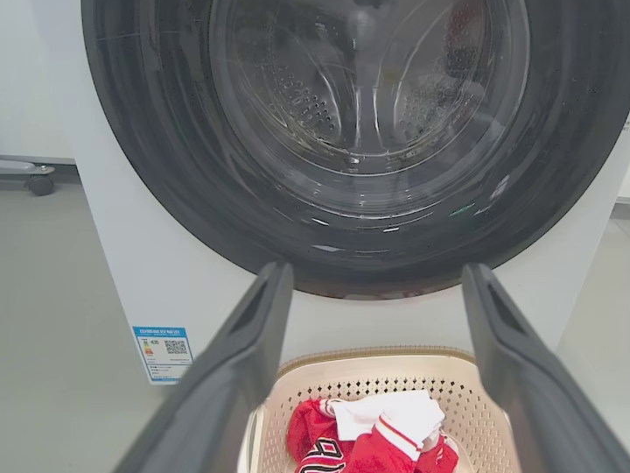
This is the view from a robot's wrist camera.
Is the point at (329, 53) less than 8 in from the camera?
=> No
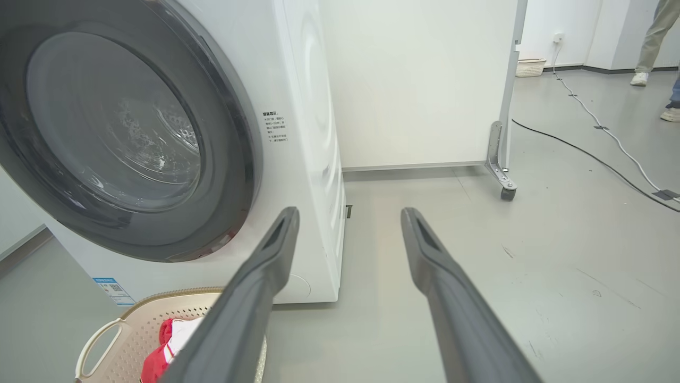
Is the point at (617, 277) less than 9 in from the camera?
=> No
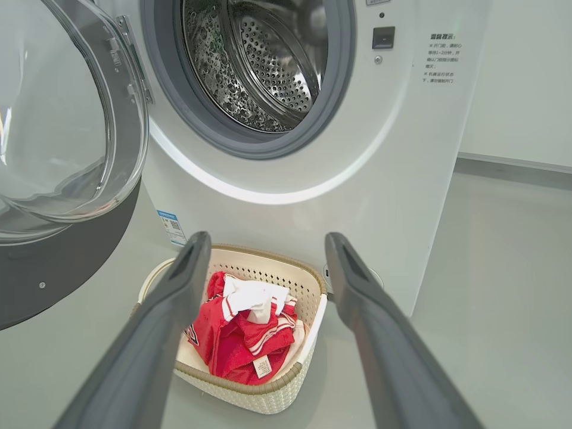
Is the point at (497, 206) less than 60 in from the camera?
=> Yes
